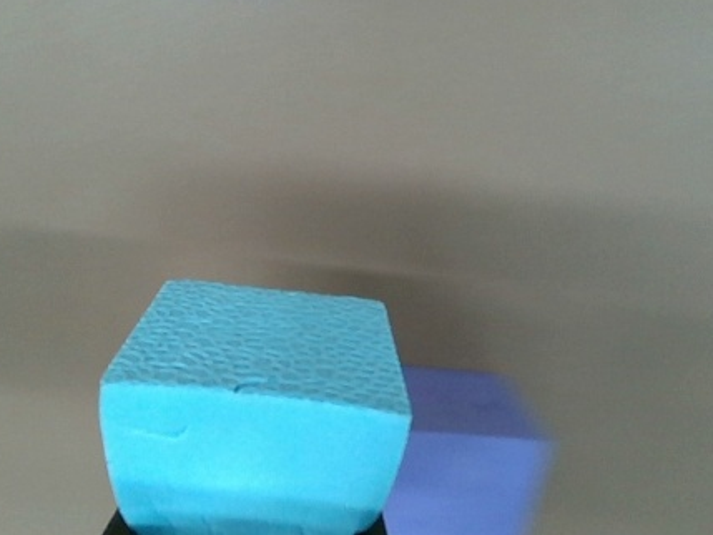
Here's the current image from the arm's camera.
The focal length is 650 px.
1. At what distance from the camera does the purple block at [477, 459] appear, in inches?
~10.1 in
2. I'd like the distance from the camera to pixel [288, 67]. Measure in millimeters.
~262 mm
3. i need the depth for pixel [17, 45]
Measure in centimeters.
~24.8 cm
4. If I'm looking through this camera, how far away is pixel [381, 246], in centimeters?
~28.9 cm
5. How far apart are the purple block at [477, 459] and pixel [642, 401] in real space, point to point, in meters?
~0.118 m
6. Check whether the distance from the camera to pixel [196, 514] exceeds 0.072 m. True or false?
True
